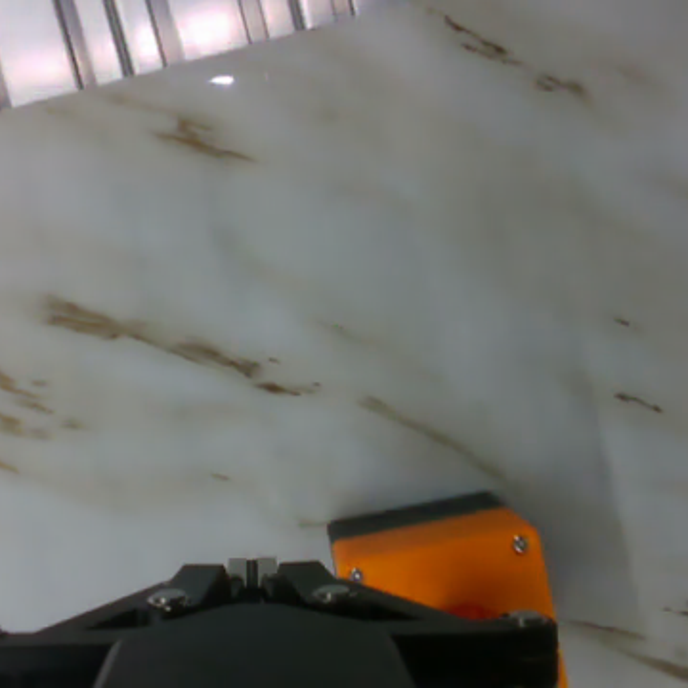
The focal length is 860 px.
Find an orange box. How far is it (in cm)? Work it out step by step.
Pixel: (444, 570)
Edges: (331, 553), (543, 557)
Apparent span = √((543 - 331)² + (557 - 553)²) = 212 px
Physical span ≈ 8.1 cm
Distance = focal length · physical span / apparent span = 860 · 8.1 / 212 = 32.9 cm
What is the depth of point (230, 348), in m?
0.38
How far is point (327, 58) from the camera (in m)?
0.38
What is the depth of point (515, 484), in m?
0.39
